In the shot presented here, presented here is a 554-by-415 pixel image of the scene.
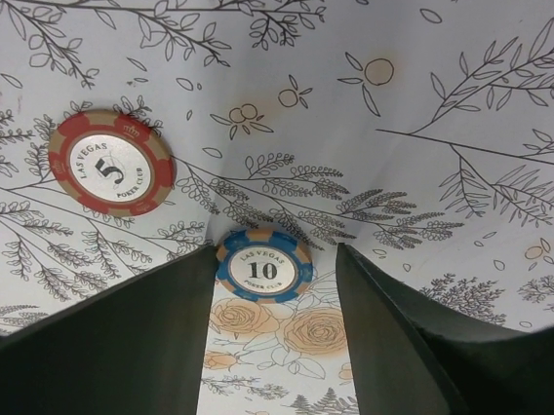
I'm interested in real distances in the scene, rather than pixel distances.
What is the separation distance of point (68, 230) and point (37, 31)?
0.072 metres

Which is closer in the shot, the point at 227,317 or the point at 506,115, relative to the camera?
the point at 506,115

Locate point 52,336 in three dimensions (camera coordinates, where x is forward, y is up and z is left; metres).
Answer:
(0.070, -0.024, 0.041)

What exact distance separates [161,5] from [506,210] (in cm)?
13.7

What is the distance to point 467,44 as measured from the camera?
0.107 m

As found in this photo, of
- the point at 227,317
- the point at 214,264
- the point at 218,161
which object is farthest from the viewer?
the point at 227,317

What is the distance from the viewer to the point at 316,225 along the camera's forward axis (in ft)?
0.479

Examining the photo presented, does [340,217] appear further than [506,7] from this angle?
Yes

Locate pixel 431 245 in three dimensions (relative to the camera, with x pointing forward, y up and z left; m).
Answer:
(0.154, -0.015, -0.063)

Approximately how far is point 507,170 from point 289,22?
91 mm

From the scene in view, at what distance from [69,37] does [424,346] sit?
0.116m

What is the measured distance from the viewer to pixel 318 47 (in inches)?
4.21

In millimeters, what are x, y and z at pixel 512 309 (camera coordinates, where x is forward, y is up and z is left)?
(180, -49, -113)

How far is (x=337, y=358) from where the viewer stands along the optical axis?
0.203 meters

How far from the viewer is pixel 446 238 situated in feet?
0.498

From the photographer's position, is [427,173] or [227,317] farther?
[227,317]

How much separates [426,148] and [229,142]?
65mm

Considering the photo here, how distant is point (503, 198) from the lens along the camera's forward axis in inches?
5.52

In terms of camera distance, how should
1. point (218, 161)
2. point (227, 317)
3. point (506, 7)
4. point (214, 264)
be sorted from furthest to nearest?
1. point (227, 317)
2. point (214, 264)
3. point (218, 161)
4. point (506, 7)

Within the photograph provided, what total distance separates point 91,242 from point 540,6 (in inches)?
6.52

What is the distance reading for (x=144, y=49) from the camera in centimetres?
10.6

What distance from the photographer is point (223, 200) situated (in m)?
0.138

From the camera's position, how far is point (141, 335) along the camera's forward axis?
0.100 metres
